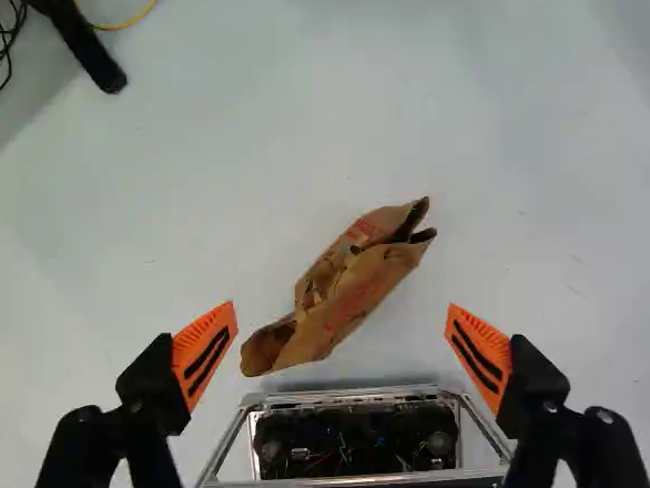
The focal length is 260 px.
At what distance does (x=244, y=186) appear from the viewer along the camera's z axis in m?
0.71

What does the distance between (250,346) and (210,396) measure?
0.46m

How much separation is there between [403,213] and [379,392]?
0.49 m

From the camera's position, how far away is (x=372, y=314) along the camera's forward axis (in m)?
0.71

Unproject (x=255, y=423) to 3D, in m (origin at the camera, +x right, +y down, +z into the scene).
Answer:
(-0.170, 0.439, 0.638)

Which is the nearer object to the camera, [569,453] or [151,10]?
[569,453]

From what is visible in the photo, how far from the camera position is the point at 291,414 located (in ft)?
2.08

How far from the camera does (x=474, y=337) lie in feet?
0.46

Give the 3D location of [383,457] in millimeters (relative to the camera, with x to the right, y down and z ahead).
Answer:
(128, 474, 557)

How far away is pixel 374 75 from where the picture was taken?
2.249 ft

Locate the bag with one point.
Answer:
[346, 288]

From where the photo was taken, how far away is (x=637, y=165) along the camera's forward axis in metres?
0.66

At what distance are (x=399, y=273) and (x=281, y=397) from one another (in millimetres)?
436

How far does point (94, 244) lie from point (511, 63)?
120.3 cm

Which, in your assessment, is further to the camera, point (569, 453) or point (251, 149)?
point (251, 149)

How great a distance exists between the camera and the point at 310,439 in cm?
58.8

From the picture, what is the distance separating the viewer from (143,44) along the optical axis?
28.09 inches
